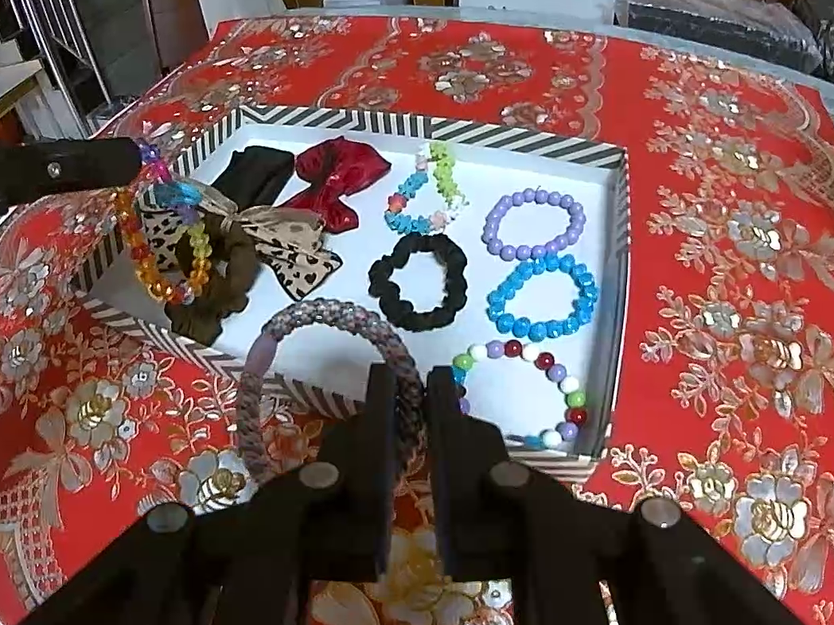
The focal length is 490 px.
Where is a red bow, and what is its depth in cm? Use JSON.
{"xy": [337, 167], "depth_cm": 35.4}
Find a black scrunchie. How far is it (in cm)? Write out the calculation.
Pixel: (395, 307)
Edge pixels: (369, 282), (465, 282)
Size in the image = 465 - 369 = 96 px
Real size ≈ 5.7 cm
Distance = focal length * real size / size in the image = 490 * 5.7 / 96 = 29.1 cm
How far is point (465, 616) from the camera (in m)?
0.162
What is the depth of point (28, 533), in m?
0.186
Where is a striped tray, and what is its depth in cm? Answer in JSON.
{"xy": [501, 160], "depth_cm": 35.6}
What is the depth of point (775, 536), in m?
0.154
